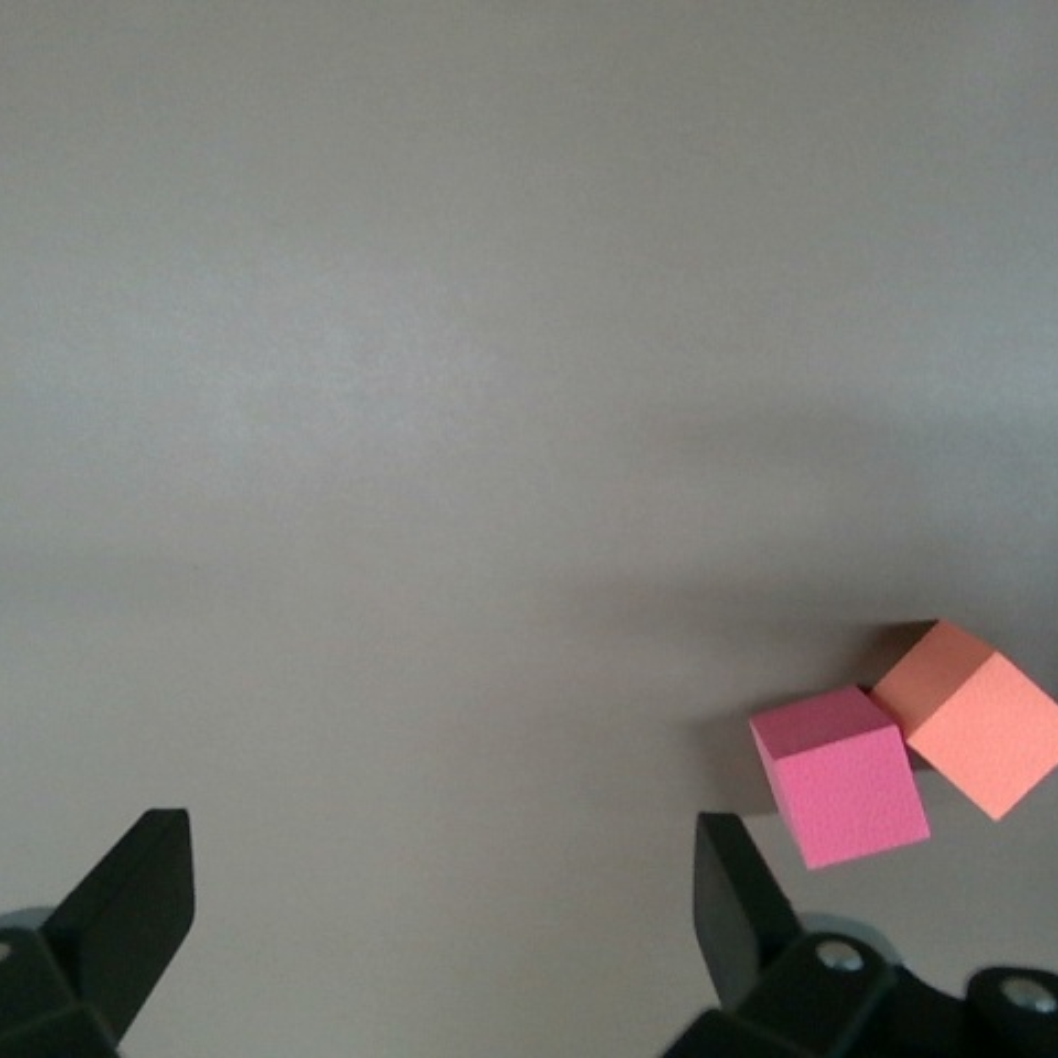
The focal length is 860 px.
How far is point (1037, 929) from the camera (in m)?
0.476
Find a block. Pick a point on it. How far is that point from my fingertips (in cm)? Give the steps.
Where the fingertips would meet: at (442, 861), depth ≈ 16.4 cm
Block: at (829, 748), depth ≈ 40.9 cm
Forward = object depth − fingertip depth = 40.9 − 16.4 = 24.5 cm
Right of the fingertips ≈ 17.1 cm
Down from the fingertips ≈ 3.9 cm
Straight-line distance = √(forward² + right² + down²) = √(24.5² + 17.1² + 3.9²) = 30.1 cm
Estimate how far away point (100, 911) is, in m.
0.116
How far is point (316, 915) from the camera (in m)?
0.516
